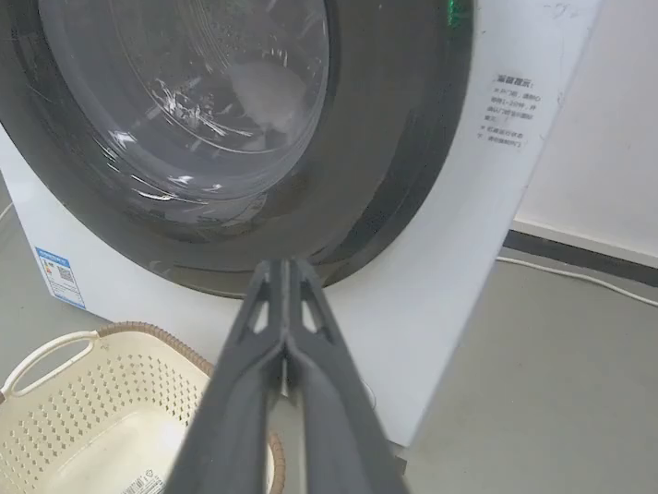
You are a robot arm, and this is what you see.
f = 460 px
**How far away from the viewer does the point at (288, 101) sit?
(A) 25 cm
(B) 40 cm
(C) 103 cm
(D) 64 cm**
B

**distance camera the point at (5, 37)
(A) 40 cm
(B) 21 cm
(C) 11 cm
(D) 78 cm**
A

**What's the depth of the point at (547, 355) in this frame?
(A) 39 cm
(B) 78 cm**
B

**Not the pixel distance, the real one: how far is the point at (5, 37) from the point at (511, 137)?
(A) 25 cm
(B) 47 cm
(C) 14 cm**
B

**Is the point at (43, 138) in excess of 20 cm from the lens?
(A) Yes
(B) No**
A

